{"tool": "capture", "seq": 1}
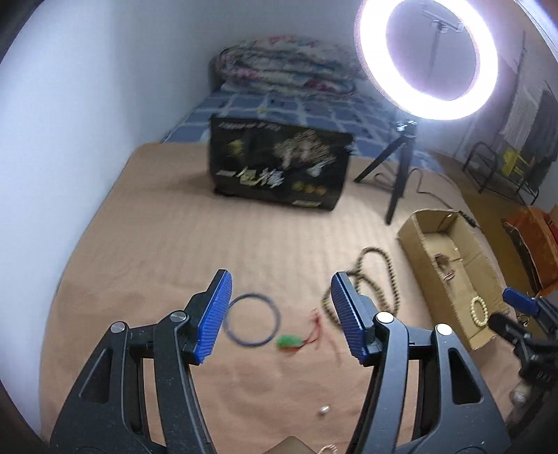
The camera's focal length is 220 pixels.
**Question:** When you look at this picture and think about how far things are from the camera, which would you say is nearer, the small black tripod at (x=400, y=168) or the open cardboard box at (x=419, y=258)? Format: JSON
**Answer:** {"result": "open cardboard box"}

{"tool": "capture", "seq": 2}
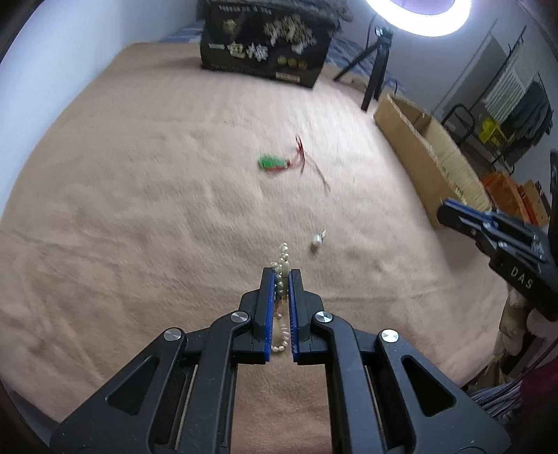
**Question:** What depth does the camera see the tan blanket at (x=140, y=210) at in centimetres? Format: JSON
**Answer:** {"result_cm": 17.1}

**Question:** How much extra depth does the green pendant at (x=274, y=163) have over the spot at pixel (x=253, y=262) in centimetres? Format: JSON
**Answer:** {"result_cm": 5.4}

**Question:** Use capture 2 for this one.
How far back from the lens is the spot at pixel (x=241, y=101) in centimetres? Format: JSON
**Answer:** {"result_cm": 28.6}

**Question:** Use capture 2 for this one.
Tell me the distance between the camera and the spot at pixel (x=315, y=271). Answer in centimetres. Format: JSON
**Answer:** {"result_cm": 18.8}

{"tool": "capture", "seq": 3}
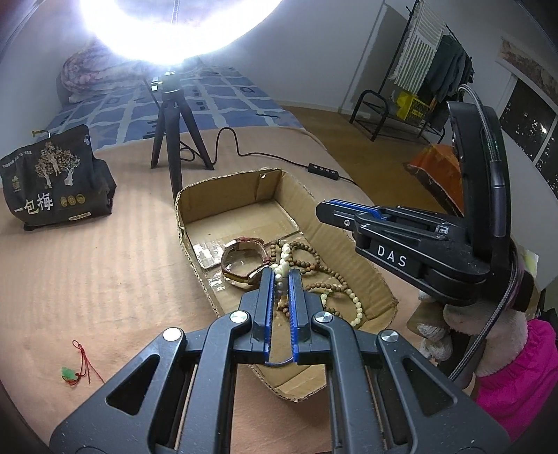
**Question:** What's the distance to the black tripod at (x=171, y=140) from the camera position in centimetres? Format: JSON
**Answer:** {"result_cm": 25.6}

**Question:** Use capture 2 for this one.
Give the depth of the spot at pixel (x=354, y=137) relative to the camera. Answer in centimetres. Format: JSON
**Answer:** {"result_cm": 30.9}

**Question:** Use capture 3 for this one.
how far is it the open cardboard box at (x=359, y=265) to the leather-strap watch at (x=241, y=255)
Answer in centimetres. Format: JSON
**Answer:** {"result_cm": 15.0}

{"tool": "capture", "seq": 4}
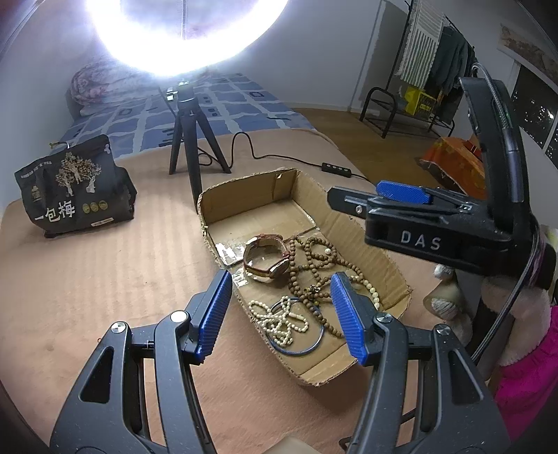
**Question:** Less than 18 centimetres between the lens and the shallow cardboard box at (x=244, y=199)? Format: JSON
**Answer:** {"result": false}

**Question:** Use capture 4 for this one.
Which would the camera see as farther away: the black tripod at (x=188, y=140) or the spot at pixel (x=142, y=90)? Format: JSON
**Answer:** {"result": "spot at pixel (x=142, y=90)"}

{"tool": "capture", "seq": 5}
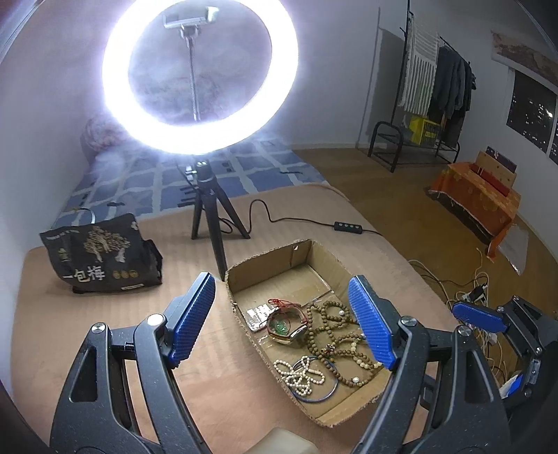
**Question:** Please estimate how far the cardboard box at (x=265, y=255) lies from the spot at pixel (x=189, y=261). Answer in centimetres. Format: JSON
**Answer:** {"result_cm": 16.4}

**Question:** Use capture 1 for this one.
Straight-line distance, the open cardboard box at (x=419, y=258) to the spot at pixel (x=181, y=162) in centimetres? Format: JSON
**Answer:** {"result_cm": 51.7}

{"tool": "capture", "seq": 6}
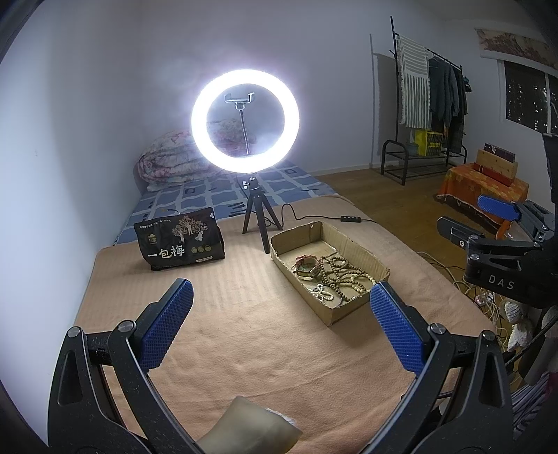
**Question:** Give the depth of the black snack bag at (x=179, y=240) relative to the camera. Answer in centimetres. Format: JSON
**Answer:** {"result_cm": 52.6}

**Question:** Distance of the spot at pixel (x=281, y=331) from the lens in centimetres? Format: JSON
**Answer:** {"result_cm": 36.8}

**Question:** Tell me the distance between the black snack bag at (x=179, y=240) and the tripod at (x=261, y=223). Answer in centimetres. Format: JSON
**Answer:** {"result_cm": 22.9}

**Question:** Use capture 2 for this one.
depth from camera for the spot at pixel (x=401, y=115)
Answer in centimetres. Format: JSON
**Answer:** {"result_cm": 28.0}

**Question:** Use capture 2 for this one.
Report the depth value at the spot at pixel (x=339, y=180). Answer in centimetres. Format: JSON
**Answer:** {"result_cm": 24.9}

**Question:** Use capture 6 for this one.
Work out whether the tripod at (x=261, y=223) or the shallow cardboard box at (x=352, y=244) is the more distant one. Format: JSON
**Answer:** {"result": "tripod"}

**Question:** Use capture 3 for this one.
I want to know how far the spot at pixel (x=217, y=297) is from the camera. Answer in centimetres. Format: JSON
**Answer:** {"result_cm": 22.9}

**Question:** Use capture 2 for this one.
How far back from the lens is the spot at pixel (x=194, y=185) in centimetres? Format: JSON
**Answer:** {"result_cm": 19.8}

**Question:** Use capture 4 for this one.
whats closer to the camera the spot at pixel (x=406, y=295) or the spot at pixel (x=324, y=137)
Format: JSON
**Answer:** {"result": "spot at pixel (x=406, y=295)"}

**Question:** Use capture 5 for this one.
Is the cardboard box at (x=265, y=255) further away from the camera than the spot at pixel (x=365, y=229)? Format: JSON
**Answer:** {"result": false}

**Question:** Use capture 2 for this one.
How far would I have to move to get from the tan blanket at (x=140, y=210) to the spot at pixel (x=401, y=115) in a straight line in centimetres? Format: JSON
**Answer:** {"result_cm": 38.3}

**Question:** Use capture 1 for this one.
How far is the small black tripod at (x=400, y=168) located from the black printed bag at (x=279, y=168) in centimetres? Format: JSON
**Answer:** {"result_cm": 22.7}

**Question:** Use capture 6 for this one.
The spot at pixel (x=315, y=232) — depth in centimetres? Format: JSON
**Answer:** {"result_cm": 59.3}

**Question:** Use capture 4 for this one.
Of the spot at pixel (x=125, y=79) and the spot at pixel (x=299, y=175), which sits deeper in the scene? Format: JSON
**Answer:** {"result": "spot at pixel (x=125, y=79)"}

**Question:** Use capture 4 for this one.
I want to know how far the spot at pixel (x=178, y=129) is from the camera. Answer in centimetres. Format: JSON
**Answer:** {"result_cm": 30.2}

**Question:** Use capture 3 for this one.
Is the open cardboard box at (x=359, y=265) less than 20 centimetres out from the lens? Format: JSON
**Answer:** {"result": false}

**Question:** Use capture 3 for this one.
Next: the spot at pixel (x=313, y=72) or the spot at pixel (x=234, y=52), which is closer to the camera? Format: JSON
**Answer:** {"result": "spot at pixel (x=234, y=52)"}

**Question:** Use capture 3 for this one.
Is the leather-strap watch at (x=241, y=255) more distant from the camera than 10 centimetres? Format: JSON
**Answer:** {"result": true}

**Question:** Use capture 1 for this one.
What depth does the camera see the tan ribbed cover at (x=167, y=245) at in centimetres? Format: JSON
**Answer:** {"result_cm": 30.3}

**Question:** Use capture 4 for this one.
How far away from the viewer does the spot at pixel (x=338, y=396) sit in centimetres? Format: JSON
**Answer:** {"result_cm": 17.6}

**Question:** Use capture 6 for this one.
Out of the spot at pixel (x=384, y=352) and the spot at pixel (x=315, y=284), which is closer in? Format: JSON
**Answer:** {"result": "spot at pixel (x=384, y=352)"}

